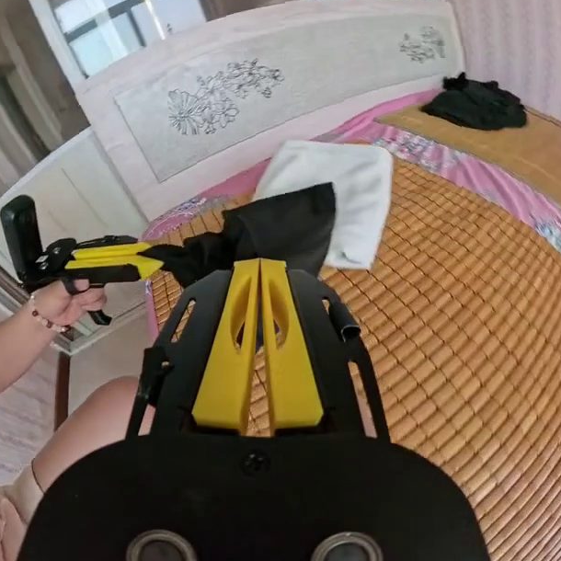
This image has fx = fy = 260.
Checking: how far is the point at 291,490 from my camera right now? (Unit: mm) 42 millimeters
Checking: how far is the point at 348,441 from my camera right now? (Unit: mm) 51 millimeters
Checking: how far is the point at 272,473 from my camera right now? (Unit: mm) 45 millimeters
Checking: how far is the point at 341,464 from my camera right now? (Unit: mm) 47 millimeters
